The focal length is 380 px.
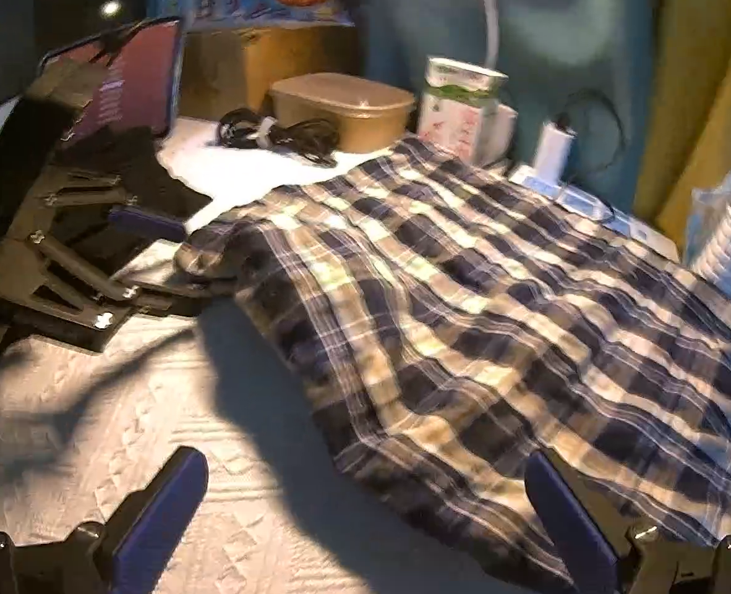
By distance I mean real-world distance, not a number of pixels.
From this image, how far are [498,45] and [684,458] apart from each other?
38.4cm

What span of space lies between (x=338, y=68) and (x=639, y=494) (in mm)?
587

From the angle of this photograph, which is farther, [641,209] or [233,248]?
[641,209]

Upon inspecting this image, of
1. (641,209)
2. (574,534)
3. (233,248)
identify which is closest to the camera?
(574,534)

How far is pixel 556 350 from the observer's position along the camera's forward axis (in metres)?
0.17

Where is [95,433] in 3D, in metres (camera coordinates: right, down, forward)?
(-0.142, 0.067, 0.154)

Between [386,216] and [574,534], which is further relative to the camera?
[386,216]

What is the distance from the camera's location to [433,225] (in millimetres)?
262

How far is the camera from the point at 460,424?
0.14m

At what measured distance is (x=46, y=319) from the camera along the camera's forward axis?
12.5 centimetres

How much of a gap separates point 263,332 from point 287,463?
0.06 m

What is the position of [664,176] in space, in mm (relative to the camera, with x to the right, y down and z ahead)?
(284, -126, 271)

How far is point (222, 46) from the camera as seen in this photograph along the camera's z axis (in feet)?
1.21

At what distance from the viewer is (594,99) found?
10.64 inches

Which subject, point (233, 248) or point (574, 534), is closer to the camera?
point (574, 534)

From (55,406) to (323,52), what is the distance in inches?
20.04

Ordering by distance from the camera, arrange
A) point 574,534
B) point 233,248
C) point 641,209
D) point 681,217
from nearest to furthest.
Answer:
point 574,534 < point 233,248 < point 681,217 < point 641,209

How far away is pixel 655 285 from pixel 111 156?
1.658 ft

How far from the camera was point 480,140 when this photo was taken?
1.117 feet

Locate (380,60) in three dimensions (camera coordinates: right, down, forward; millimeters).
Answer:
(19, -323, 449)

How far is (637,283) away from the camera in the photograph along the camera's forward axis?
213 mm

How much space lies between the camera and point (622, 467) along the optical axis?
0.12m

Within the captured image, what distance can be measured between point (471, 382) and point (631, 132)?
0.960ft
